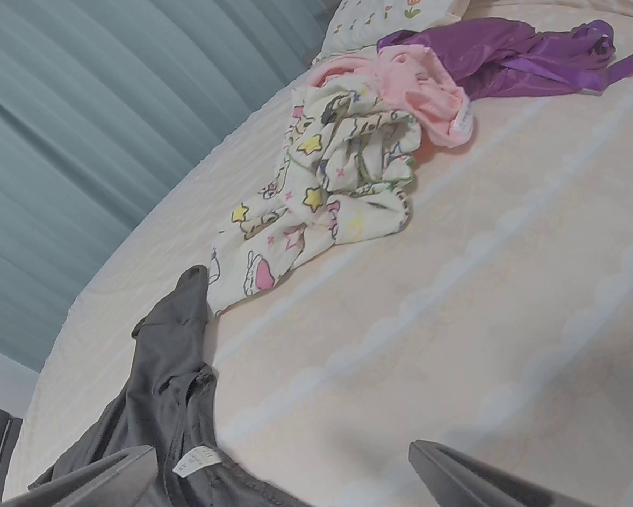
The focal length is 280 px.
<question>In this photo, does the spot at pixel (408, 157) lie less than 15 cm from the point the shot was taken from?</question>
<answer>No.</answer>
<question>Which sits further from the lens, the spot at pixel (338, 119) or the spot at pixel (34, 162)?</question>
<answer>The spot at pixel (34, 162).</answer>
<question>Tell me how far it is between the spot at pixel (34, 162) and the spot at pixel (121, 135).</question>
<answer>~52 cm.</answer>
<question>What distance separates the spot at pixel (462, 342) from the spot at pixel (408, 157)?</question>
<answer>~17 cm.</answer>
<question>Given the spot at pixel (216, 62) and the spot at pixel (462, 342), return the one farther from the camera.</question>
<answer>The spot at pixel (216, 62).</answer>
<question>How far off is the spot at pixel (226, 108) from whoever took this picture?</question>
<answer>~131 cm.</answer>
<question>Distance between the spot at pixel (338, 119) and the spot at pixel (216, 62) please</question>
<answer>~133 cm.</answer>
